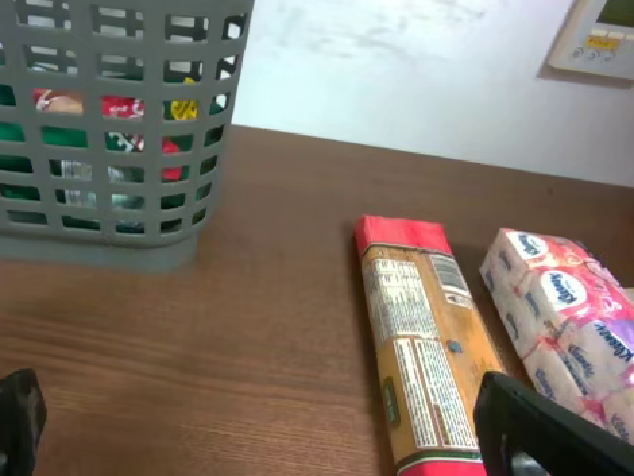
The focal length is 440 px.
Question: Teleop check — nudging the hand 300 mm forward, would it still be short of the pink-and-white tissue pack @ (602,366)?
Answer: No

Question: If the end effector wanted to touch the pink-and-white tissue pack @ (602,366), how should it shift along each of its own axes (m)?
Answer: Using the gripper's own axes, the move from the fingertips to the pink-and-white tissue pack @ (602,366) is 0.21 m right, 0.11 m down and 0.14 m forward.

